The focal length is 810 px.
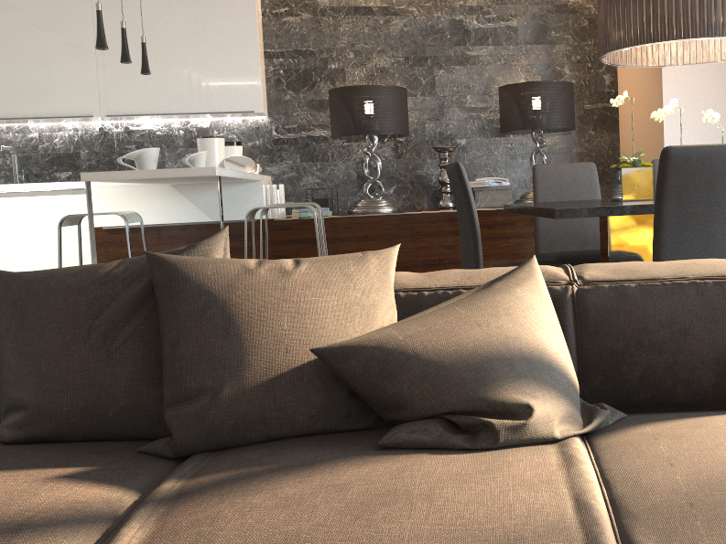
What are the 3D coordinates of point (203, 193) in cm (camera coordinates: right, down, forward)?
(-110, -55, 583)

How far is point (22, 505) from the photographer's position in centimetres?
124

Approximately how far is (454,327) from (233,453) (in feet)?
1.38

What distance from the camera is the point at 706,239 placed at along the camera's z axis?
2597 millimetres

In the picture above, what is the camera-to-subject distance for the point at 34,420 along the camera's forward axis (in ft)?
5.11

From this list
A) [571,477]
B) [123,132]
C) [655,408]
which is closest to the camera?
[571,477]

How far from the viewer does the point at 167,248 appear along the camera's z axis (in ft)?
19.2

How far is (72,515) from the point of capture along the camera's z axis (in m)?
1.21

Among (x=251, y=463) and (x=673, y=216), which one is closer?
(x=251, y=463)

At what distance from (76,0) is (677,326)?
18.4 ft

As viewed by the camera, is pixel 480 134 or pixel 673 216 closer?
pixel 673 216

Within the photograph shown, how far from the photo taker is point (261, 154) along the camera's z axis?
21.3 feet

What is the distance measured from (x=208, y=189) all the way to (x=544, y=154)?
253 centimetres

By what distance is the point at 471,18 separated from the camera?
6.42 metres

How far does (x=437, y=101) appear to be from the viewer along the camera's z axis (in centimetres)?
648

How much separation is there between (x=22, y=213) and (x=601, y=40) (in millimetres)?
4132

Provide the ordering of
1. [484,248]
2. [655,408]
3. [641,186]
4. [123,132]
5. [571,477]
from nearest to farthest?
[571,477] → [655,408] → [641,186] → [484,248] → [123,132]

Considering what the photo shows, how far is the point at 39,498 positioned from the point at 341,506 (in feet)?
1.50

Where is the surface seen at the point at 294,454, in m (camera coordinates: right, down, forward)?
(-0.11, 0.29, 1.31)

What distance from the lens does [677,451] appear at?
119cm

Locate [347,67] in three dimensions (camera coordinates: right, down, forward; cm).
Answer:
(-12, -163, 644)

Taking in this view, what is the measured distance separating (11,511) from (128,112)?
5251 mm

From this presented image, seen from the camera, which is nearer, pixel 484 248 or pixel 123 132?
pixel 484 248
